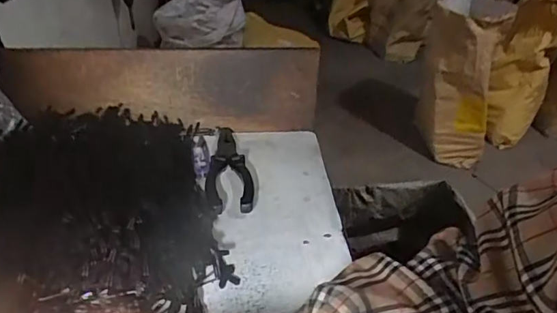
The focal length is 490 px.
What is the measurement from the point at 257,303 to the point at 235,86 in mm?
310

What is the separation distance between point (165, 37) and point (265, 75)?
6.659 feet

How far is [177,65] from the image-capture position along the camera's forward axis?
59.7 centimetres

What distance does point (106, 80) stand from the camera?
0.60 metres

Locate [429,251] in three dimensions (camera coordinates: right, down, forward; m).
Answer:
(0.106, 0.067, 0.341)

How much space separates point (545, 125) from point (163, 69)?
2196mm

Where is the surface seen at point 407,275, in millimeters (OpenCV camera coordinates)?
(84, 78, 320)

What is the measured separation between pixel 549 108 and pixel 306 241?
2201 mm

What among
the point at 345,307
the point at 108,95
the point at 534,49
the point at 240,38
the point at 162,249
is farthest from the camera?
the point at 240,38

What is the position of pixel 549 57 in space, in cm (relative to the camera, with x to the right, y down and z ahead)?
(117.4, -42.9, 212.6)

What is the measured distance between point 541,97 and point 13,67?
224.8 cm

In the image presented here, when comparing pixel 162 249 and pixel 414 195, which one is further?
pixel 414 195

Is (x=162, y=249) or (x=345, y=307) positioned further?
(x=162, y=249)

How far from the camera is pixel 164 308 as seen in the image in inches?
15.18

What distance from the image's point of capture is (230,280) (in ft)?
1.38

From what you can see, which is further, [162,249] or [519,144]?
[519,144]

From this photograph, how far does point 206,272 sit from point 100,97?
30.6 cm

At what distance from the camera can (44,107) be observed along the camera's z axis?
61.3cm

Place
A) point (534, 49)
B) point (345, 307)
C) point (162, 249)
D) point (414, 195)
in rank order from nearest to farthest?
point (345, 307) < point (162, 249) < point (414, 195) < point (534, 49)

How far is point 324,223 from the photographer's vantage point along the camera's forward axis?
491 mm

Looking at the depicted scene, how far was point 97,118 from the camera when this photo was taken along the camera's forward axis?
2.029ft

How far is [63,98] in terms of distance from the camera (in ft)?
1.99

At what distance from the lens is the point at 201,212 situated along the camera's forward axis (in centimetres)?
46.8
